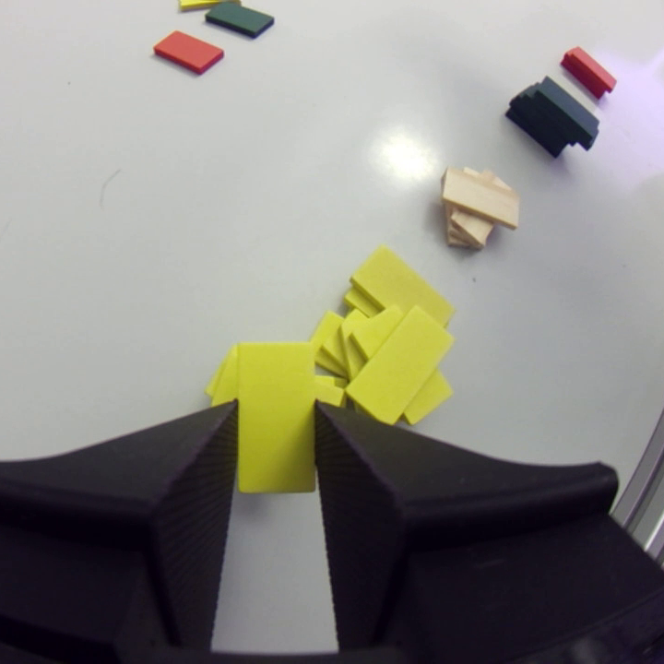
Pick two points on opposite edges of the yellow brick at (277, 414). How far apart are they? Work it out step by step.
Actual size ~ 5.0 cm
Edge pixels: (277, 343), (277, 492)
Apparent size = 492 - 343 = 149 px
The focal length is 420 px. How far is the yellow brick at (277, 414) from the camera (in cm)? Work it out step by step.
Distance = focal length * actual size / apparent size = 420 * 5.0 / 149 = 14.1 cm
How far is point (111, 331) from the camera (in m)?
0.175
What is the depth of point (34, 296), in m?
0.180
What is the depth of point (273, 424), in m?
0.133
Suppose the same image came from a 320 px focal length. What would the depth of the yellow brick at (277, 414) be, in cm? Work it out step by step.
Distance = focal length * actual size / apparent size = 320 * 5.0 / 149 = 10.7 cm
